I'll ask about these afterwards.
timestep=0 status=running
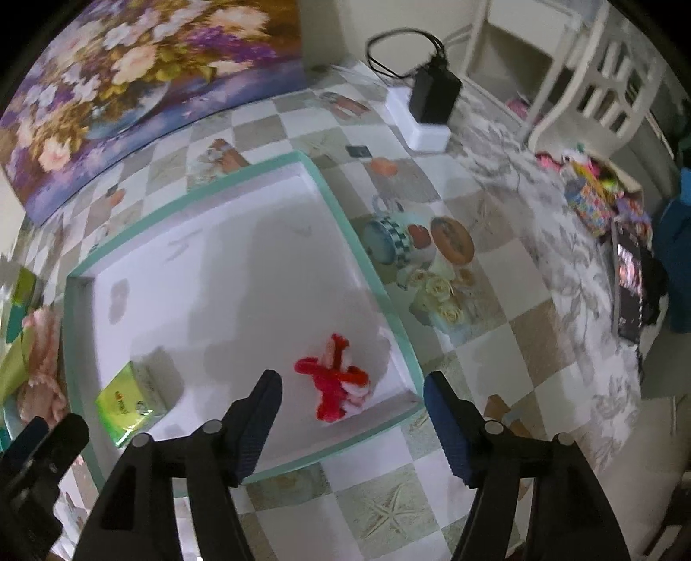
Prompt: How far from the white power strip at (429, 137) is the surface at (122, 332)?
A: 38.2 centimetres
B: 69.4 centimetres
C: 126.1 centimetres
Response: A: 38.2 centimetres

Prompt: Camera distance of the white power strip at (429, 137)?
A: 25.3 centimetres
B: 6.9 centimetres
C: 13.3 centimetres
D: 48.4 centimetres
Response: A: 25.3 centimetres

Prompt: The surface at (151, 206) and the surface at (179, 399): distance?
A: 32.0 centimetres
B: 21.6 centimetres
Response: B: 21.6 centimetres

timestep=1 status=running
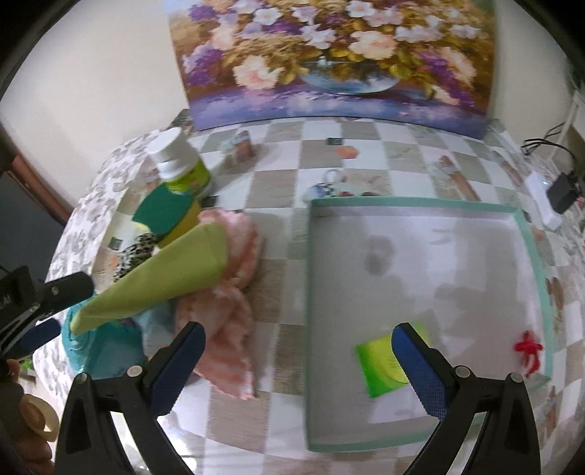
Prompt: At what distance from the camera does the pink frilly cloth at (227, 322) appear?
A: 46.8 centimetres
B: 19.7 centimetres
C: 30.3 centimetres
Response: B: 19.7 centimetres

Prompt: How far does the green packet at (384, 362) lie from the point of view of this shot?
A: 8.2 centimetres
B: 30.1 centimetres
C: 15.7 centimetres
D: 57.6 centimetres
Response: C: 15.7 centimetres

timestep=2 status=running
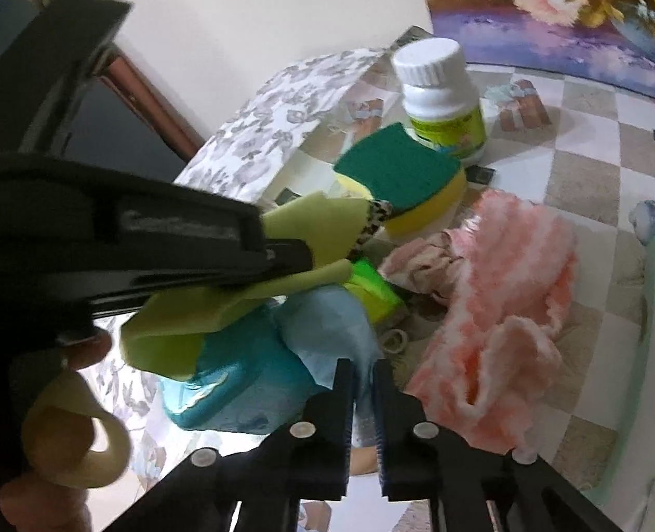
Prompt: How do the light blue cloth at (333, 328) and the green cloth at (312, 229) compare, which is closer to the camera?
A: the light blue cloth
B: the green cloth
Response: A: the light blue cloth

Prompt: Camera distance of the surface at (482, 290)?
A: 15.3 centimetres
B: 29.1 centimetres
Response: A: 15.3 centimetres

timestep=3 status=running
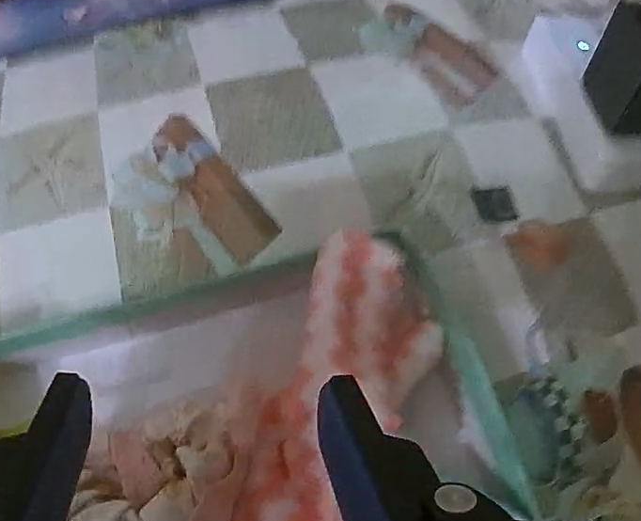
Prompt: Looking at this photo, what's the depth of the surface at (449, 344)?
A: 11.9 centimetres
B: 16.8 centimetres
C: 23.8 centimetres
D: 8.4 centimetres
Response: C: 23.8 centimetres

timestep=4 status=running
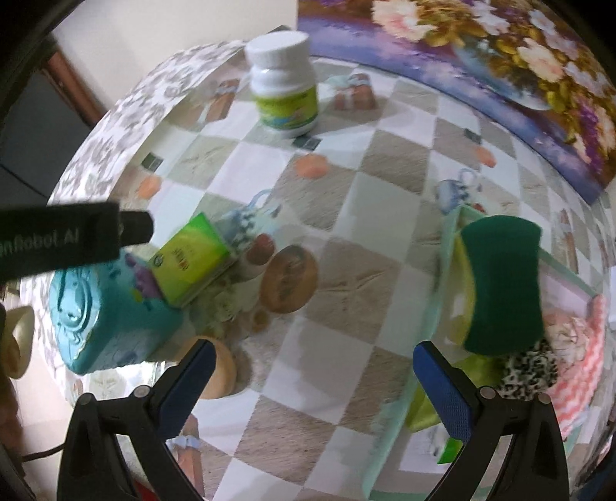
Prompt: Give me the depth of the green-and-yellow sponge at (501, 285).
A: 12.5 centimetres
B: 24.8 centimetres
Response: A: 12.5 centimetres

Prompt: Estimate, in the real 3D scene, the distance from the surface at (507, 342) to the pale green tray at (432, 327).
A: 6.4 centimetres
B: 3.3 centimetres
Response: A: 6.4 centimetres

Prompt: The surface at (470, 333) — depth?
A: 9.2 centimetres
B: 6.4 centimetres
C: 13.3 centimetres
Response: C: 13.3 centimetres

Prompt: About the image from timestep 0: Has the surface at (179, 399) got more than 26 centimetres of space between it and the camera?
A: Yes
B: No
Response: B: No

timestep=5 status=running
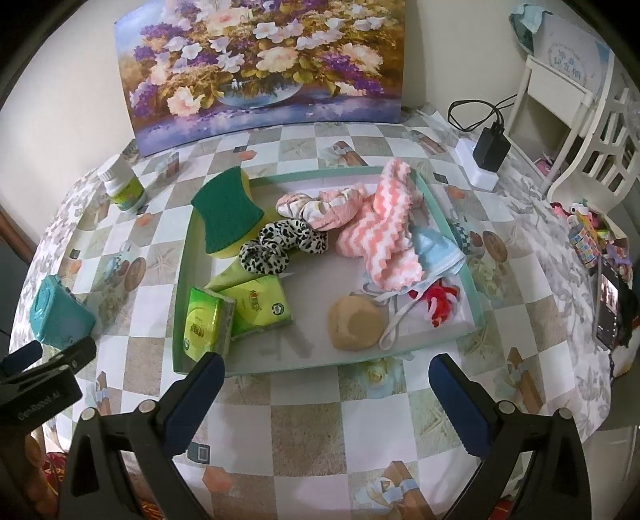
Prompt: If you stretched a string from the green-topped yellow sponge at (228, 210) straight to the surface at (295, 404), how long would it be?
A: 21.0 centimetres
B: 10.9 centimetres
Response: A: 21.0 centimetres

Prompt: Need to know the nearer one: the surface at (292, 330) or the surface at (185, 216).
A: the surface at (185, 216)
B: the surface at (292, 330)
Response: B: the surface at (292, 330)

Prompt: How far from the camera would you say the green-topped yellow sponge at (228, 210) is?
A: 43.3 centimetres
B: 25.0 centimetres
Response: B: 25.0 centimetres

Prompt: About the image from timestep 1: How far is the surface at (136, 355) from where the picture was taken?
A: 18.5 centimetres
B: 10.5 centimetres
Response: A: 18.5 centimetres

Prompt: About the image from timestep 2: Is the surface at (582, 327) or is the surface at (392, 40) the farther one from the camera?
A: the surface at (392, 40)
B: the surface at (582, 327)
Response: A: the surface at (392, 40)

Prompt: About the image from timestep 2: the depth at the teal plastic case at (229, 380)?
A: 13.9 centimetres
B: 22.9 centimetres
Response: A: 13.9 centimetres

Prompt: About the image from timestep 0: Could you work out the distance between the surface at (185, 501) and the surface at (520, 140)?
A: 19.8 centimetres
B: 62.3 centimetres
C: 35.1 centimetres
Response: B: 62.3 centimetres

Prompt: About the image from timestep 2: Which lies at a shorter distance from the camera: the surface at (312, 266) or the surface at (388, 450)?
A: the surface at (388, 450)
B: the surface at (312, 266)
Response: A: the surface at (388, 450)

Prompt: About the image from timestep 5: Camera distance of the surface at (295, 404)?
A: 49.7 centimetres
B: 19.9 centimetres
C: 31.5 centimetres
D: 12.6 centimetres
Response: B: 19.9 centimetres

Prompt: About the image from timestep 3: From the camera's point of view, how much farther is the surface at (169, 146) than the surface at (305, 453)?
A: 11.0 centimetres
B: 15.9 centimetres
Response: A: 11.0 centimetres

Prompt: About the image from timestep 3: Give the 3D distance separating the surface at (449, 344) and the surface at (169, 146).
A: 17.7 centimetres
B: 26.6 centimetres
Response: A: 17.7 centimetres

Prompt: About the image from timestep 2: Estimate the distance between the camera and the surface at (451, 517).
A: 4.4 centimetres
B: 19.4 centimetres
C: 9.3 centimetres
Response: A: 4.4 centimetres

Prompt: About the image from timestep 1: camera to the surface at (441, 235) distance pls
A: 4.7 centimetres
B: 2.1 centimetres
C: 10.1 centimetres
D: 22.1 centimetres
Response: D: 22.1 centimetres

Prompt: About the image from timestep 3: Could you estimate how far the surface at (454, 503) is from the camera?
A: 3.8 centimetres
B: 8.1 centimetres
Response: B: 8.1 centimetres

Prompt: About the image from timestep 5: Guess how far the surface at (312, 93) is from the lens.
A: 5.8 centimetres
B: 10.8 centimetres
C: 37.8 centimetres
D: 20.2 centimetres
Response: C: 37.8 centimetres

